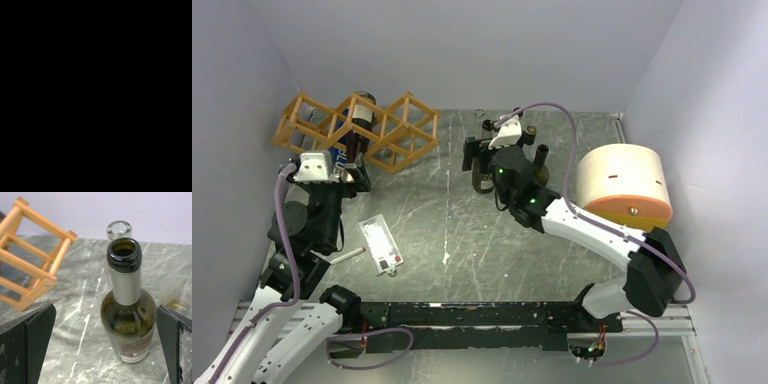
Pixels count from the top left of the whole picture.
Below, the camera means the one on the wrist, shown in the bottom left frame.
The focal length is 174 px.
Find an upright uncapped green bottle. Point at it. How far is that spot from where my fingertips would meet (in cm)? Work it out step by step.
Where the fingertips would meet: at (105, 309), depth ≈ 14.9 cm
Upright uncapped green bottle: at (128, 316), depth ≈ 20.1 cm
Ahead = object depth - fingertip depth = 20.1 - 14.9 = 5.2 cm
Right of the fingertips ≈ 2.5 cm
Down from the fingertips ≈ 1.5 cm
Straight-line distance = √(ahead² + right² + down²) = √(5.2² + 2.5² + 1.5²) = 6.0 cm
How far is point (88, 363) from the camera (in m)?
0.368
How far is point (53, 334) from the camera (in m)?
0.412
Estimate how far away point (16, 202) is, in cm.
30.7
